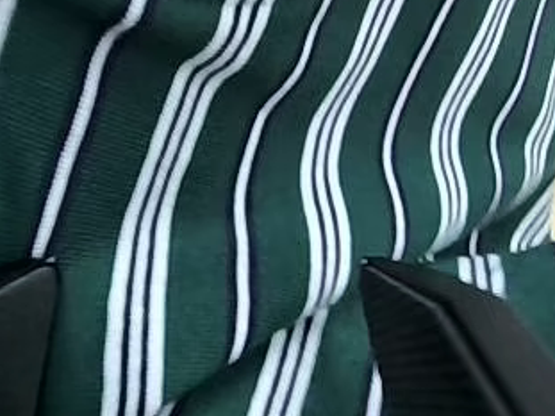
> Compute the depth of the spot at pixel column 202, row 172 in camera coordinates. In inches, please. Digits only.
4.4
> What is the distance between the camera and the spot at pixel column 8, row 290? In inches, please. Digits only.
2.9
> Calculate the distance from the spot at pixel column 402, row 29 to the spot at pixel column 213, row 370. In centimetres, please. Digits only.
9.4
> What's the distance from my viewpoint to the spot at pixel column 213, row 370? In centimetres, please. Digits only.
11.0
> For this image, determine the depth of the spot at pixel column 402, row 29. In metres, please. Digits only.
0.140
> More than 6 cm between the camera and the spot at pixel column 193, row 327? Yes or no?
Yes
